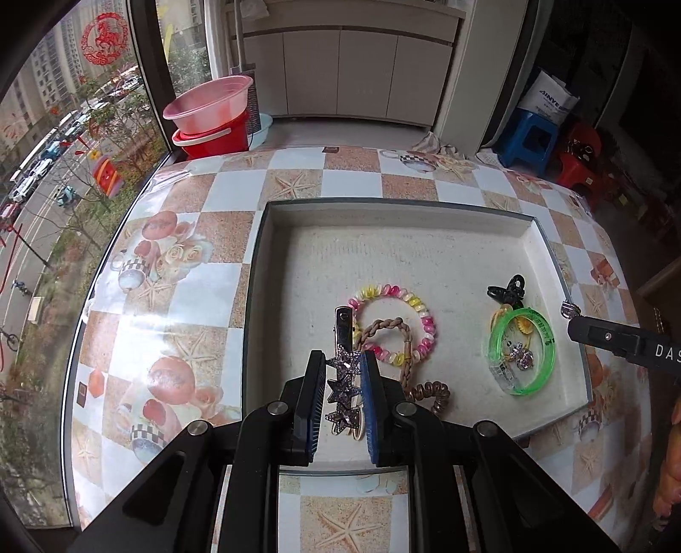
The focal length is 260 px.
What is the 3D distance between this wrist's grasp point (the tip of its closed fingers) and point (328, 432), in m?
0.07

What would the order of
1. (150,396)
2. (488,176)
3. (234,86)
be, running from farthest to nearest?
(234,86)
(488,176)
(150,396)

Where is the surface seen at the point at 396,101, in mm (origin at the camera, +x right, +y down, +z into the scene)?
(299, -1069, 1183)

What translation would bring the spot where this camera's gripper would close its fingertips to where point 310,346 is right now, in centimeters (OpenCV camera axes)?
(-2.5, 0.7, 6.3)

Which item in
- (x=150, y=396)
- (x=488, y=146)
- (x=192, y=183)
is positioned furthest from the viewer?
(x=488, y=146)

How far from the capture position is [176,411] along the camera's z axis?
164mm

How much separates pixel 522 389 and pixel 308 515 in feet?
0.65

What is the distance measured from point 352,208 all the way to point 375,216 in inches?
0.94

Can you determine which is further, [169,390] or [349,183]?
[349,183]

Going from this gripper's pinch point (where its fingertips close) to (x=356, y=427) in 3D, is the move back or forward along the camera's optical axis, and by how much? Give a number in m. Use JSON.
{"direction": "forward", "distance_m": 0.037}

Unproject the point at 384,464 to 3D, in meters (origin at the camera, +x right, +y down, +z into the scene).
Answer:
(0.012, 0.050, 0.064)

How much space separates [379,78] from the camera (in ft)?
3.48

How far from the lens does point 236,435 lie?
68 mm

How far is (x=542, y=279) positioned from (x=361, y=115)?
4.833 feet

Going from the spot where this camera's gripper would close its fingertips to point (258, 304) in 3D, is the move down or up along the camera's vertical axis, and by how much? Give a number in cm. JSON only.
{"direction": "up", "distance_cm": 2.4}

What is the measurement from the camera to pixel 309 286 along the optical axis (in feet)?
0.71

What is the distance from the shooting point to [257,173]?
277mm

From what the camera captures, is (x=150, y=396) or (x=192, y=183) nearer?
(x=150, y=396)

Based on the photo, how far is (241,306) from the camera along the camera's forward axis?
0.21 meters

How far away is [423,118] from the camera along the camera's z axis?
1.26 m

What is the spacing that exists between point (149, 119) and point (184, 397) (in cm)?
124.0

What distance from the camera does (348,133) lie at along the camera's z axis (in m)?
1.32

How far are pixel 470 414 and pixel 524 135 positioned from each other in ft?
5.56

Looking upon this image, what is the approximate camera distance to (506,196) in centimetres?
29.1

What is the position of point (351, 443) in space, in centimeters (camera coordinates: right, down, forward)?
(0.6, 10.7, 16.4)

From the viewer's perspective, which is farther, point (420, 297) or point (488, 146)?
point (488, 146)

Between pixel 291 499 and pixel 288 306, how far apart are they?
15.2 cm
